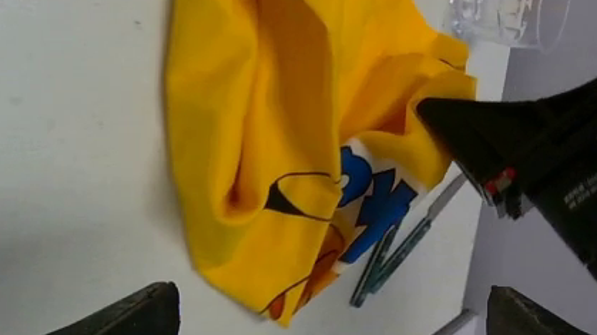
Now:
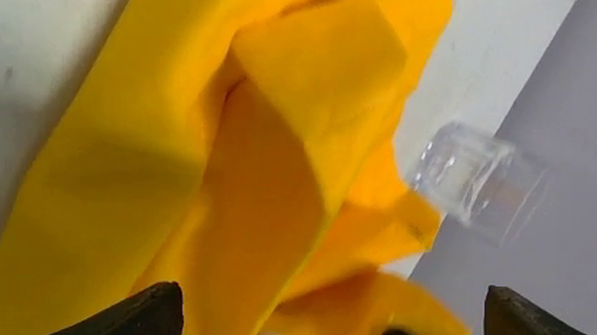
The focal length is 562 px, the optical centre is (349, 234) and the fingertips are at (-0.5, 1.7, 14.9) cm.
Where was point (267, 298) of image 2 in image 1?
[330, 114]
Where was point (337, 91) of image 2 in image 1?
out of view
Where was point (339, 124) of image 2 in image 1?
out of view
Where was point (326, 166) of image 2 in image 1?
[317, 1]
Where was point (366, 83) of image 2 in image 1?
out of view
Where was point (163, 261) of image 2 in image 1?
[254, 116]
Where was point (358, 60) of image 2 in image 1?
out of view
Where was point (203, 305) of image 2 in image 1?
[304, 148]
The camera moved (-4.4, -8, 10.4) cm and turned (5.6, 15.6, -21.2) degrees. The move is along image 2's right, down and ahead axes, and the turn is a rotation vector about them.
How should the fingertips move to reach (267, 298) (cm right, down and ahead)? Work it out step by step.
Same point in image 1: (330, 114)
Lens distortion: small
Without the rotation = (330, 114) rotated by (-5.6, -15.6, 21.2) degrees = (213, 139)
Parallax in y = 139 - 298 = -159 px
Pixels from centre = 139 - 234 = -95 px
Depth = (focal length * move down - pixels from centre * move ahead) / parallax = (562 * (-8) - (-95) * 10.4) / (-159) = (-4496 - (-988)) / (-159) = -3508 / (-159) = 22.1 cm
Right of the camera = (x - centre x) * depth / focal length = (267 - 349) * 22.1 / 562 = -3.2 cm
Down from the camera = (y - centre y) * depth / focal length = (298 - 234) * 22.1 / 562 = 2.5 cm
Offset = (right, down, depth) - fingertips = (-3.2, 2.5, 22.1) - (-0.5, 1.7, 14.9) = (-2.7, 0.8, 7.2) cm
Is that point where the fingertips would close? no
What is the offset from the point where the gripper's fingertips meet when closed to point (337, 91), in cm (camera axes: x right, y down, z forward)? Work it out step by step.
Same point in image 1: out of view, so can't triangulate
Depth ~ 17.8 cm
Right of the camera = (x - centre x) * depth / focal length = (337 - 349) * 17.8 / 562 = -0.4 cm
Down from the camera = (y - centre y) * depth / focal length = (91 - 234) * 17.8 / 562 = -4.5 cm
Offset = (right, down, depth) - fingertips = (-0.4, -4.5, 17.8) - (-0.5, 1.7, 14.9) = (0.1, -6.2, 2.9) cm
Is that point where the fingertips would close? no
